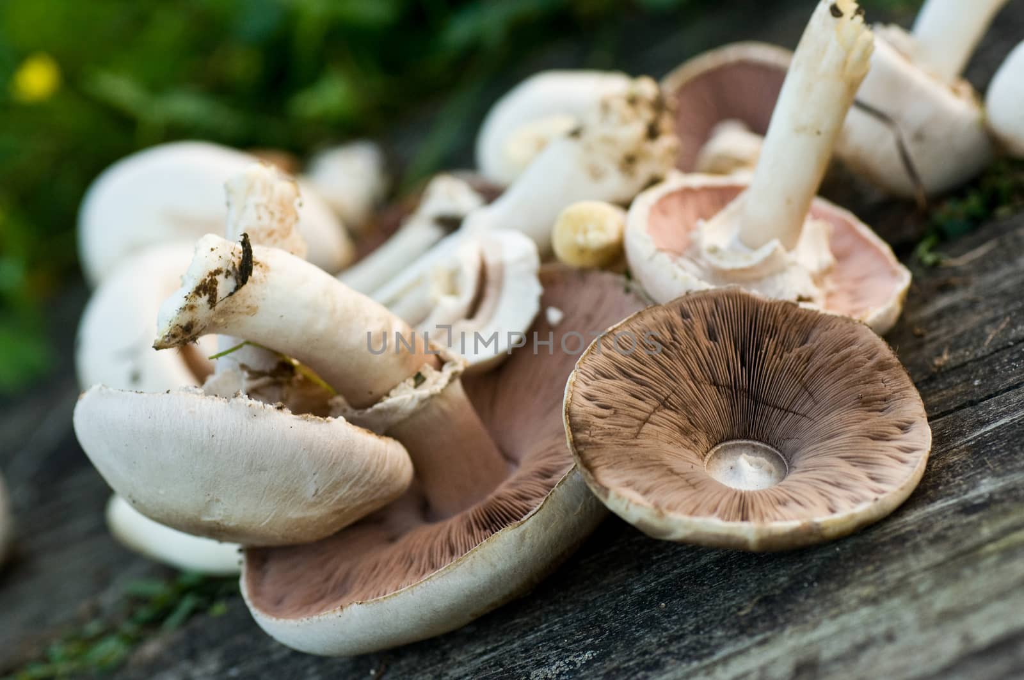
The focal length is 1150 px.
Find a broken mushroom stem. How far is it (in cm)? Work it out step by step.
Location: (338, 354)
Edge pixels: (194, 259), (504, 465)
Span in pixels = sqrt((504 - 194)^2 + (465 - 259)^2) = 372 px
True span: about 7.5 cm
Depth = focal length * true span / span in pixels = 1150 * 7.5 / 372 = 23.2 cm
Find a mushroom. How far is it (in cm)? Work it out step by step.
Location: (470, 538)
Edge pixels: (313, 651), (642, 301)
Span in pixels = sqrt((642 - 313)^2 + (651 - 301)^2) = 480 px
True span: about 9.6 cm
Depth = focal length * true span / span in pixels = 1150 * 9.6 / 480 = 23.0 cm
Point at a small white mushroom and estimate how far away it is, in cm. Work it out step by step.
Location: (238, 429)
Edge pixels: (240, 540), (250, 168)
Span in pixels = sqrt((250 - 240)^2 + (540 - 168)^2) = 372 px
True span: about 6.9 cm
Depth = focal length * true span / span in pixels = 1150 * 6.9 / 372 = 21.3 cm
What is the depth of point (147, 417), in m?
0.20
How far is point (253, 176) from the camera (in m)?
0.24
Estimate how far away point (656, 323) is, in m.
0.22
